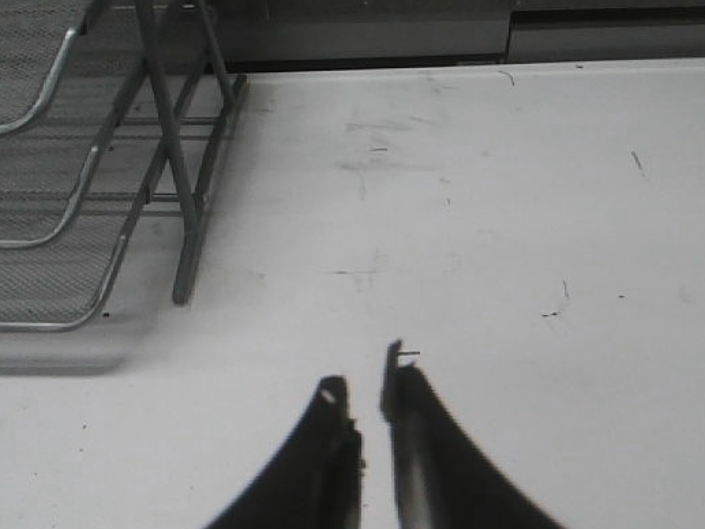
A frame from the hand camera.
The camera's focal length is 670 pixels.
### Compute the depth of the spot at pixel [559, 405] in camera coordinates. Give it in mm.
384 millimeters

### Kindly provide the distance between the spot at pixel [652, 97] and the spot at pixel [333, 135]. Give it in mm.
287 millimeters

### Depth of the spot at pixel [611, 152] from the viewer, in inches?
21.4 inches

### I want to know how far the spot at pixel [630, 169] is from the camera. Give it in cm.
52.7 centimeters

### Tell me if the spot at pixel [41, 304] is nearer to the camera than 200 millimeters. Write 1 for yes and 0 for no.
0

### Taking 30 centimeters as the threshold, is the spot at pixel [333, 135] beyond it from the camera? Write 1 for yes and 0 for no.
1

